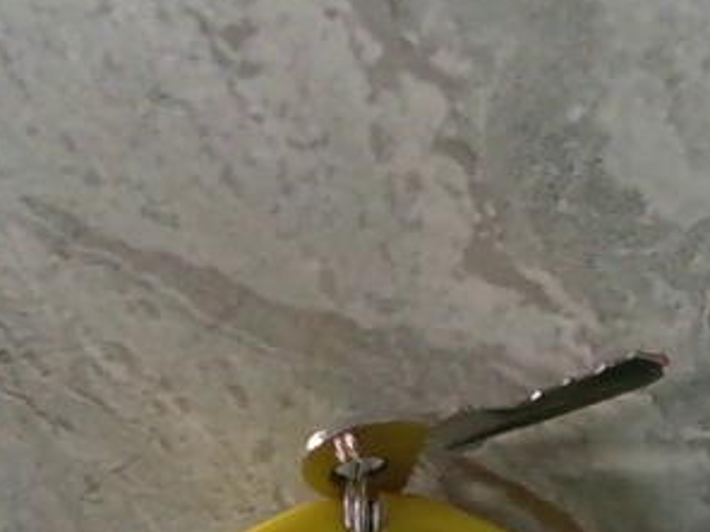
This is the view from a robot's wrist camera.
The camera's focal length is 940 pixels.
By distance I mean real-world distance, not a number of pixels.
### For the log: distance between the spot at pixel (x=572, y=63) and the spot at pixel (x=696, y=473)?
4.1 centimetres

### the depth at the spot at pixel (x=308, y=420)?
9.7 centimetres

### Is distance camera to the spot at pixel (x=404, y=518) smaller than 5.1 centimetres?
no

